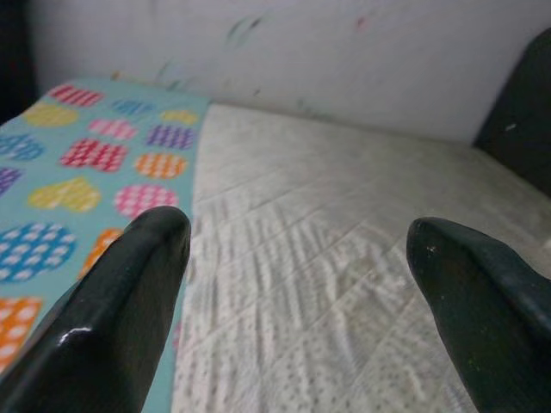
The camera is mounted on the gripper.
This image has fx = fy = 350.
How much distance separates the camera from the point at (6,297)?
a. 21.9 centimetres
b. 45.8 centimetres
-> b.
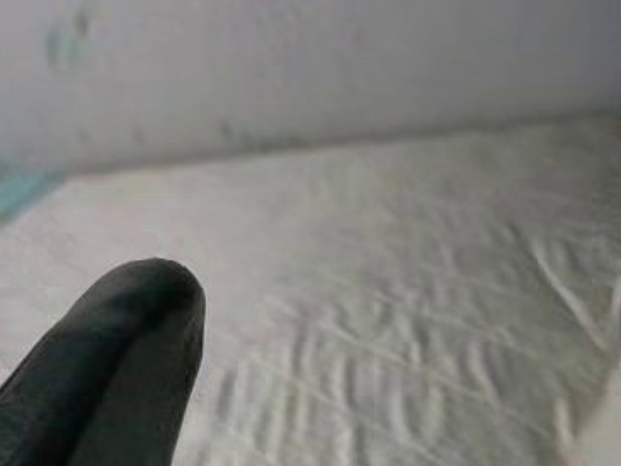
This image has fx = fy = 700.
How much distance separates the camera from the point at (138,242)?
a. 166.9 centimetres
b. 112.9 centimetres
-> b.
